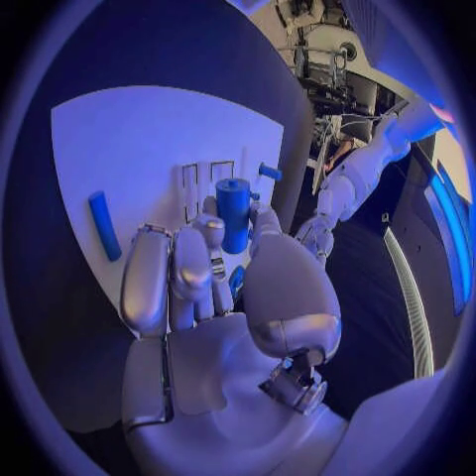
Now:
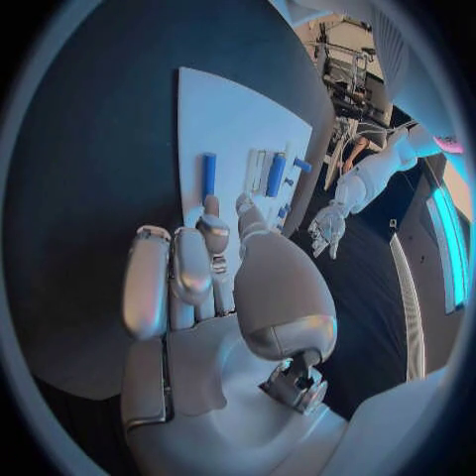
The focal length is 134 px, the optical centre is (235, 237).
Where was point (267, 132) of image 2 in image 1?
[202, 139]
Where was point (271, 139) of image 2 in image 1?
[212, 147]
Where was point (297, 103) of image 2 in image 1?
[252, 96]
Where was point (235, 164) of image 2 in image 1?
[153, 193]
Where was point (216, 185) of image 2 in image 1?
[130, 227]
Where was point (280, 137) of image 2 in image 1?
[228, 142]
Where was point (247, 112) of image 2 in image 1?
[158, 121]
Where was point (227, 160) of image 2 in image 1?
[138, 191]
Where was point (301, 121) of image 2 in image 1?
[264, 119]
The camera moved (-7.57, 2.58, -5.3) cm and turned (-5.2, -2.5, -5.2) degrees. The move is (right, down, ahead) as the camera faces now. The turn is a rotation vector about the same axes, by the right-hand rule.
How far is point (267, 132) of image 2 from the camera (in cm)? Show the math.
Same point in image 1: (202, 139)
Lens distortion: too large to triangulate
Depth by eye: about 18.8 cm
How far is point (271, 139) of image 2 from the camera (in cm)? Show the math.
Same point in image 1: (212, 147)
Lens distortion: too large to triangulate
Depth by eye: about 20.2 cm
